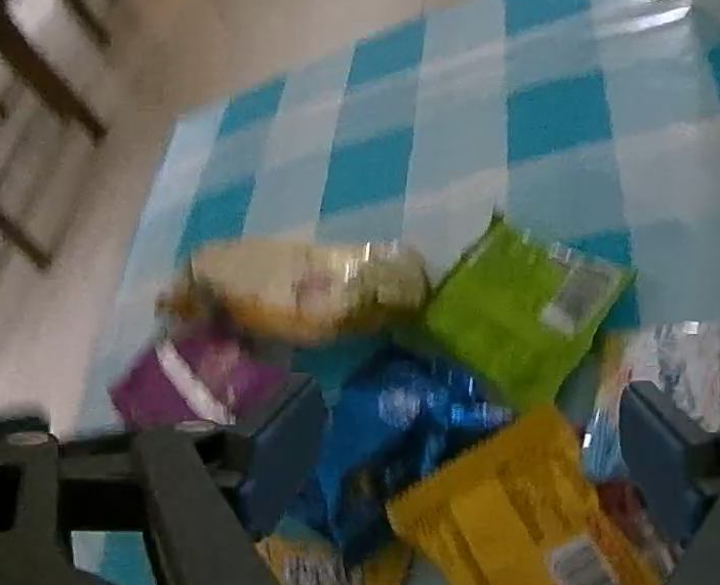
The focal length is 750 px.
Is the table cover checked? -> Yes, it is checked.
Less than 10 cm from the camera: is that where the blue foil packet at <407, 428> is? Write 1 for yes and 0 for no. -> 0
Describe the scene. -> Several colourful packets, including green, purple, blue and yellow ones, lie in a pile on a table with a blue and white checked cover. Dark gripper jaws reach in from the lower left and right. The image is blurry, and a pale floor with dark furniture legs shows at the upper left.
